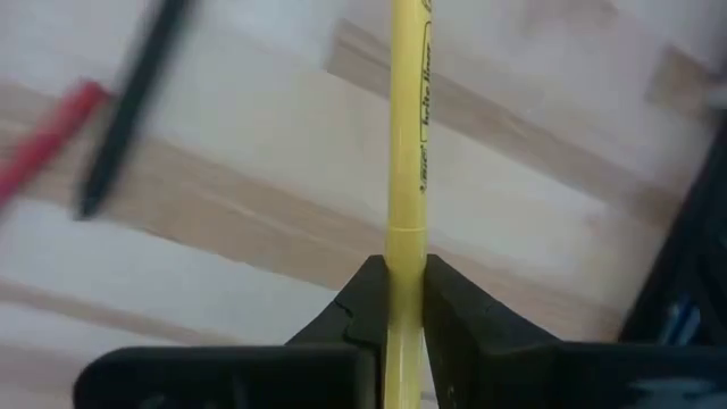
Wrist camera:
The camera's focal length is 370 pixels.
Operator: From the camera's perspective on the wrist, up or down to point at the yellow pen at pixel (408, 149)?
A. down B. up
Robot: B.
Operator: From the camera's perspective on the wrist, up or down to point at the black pen at pixel (131, 108)?
A. up B. down
Robot: A.
Operator: Robot self-check: advance 100 mm in gripper direction; still short of the black pen at pixel (131, 108)?
A. Yes B. No
Robot: B.
Operator: Which direction and how far sideways to align the fingertips with the black pen at pixel (131, 108)?
A. 100 mm to the left B. 100 mm to the right
Robot: A.
Operator: camera to the yellow pen at pixel (408, 149) distance pls
A. 337 mm B. 173 mm C. 46 mm D. 89 mm
Robot: D.
